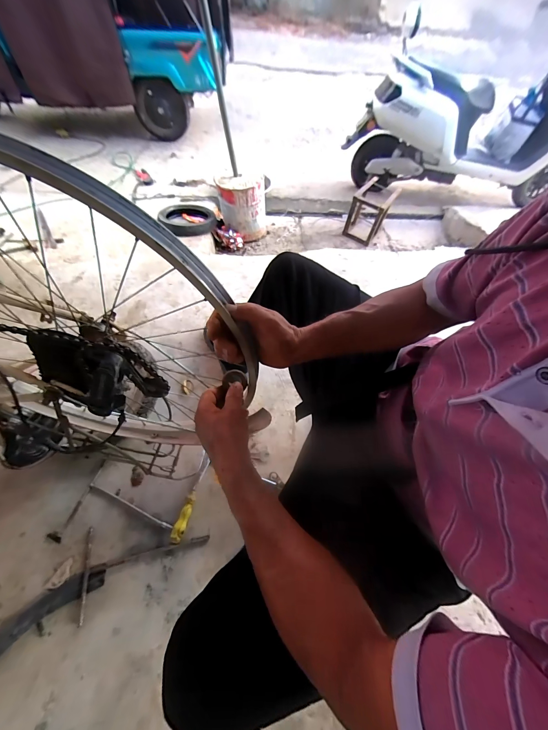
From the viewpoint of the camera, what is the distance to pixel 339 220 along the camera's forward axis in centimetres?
198.7

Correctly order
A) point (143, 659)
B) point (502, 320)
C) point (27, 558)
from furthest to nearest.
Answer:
point (27, 558) > point (143, 659) > point (502, 320)

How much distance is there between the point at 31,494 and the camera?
72.8cm

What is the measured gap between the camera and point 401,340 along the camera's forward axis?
404 mm

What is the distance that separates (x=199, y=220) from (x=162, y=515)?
1.653m

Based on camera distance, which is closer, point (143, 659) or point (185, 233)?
point (143, 659)

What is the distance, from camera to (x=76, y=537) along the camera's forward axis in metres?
0.677

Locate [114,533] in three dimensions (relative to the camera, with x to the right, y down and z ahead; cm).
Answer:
(-41.0, 43.6, 68.4)

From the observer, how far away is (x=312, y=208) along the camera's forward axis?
214.5 cm

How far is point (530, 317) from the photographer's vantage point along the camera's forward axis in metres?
0.207

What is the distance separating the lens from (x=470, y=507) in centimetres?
23.2

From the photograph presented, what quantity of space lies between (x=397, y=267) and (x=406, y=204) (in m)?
1.115

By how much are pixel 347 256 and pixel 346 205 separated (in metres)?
0.997

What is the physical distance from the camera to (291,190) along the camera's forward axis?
2.208 meters

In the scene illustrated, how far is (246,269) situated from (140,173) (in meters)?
1.733

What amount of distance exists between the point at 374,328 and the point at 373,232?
171.1 centimetres

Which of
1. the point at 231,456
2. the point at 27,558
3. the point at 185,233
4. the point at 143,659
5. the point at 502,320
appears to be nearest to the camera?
the point at 502,320

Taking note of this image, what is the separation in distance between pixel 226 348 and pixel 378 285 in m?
1.179

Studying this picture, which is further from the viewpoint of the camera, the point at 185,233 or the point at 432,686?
the point at 185,233

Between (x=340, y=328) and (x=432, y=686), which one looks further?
(x=340, y=328)

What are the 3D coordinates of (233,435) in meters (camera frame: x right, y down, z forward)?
(-0.054, 0.094, 0.355)

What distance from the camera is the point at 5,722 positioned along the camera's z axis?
1.681 ft

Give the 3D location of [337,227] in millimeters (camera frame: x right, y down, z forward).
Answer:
(468, -1008, 1945)
